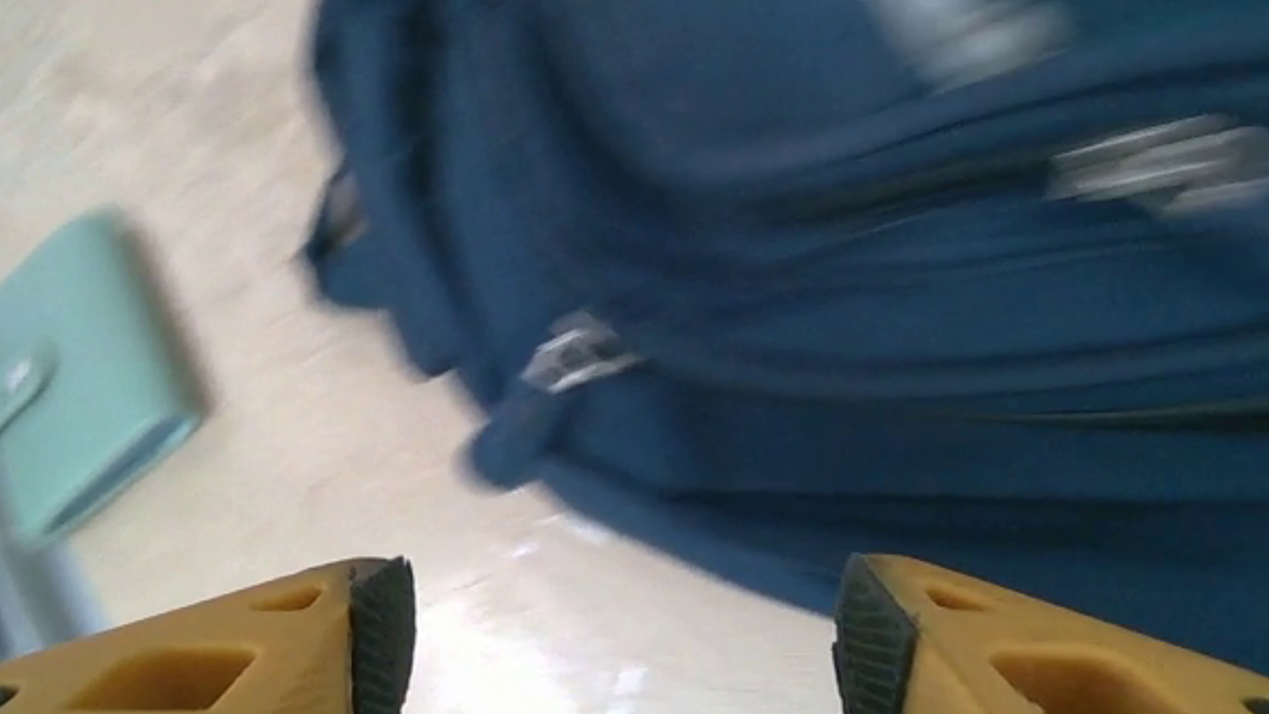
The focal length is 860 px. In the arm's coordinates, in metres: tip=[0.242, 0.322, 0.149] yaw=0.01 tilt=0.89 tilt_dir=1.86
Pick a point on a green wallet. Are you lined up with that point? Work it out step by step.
Green wallet: pixel (86, 391)
Going straight down, the gripper lands at: (806, 614)
Error right in the image ≈ -0.244 m
Error up in the image ≈ 0.074 m
Image right, in the arm's axes = (cos(yaw), sin(yaw)) = (cos(0.01), sin(0.01)) = (1.000, 0.010)
Image up, in the arm's axes = (-sin(yaw), cos(yaw)) = (-0.010, 1.000)
Move = error right · image right + error up · image up = -0.244 · (1.000, 0.010) + 0.074 · (-0.010, 1.000) = (-0.245, 0.072) m
New position = tip + move = (0.242, 0.322) + (-0.245, 0.072) = (-0.003, 0.394) m
Distance to move = √((-0.245)² + 0.072²) = 0.255 m
Lined up (within 0.02 m)? 0.255 ≥ 0.02, so no
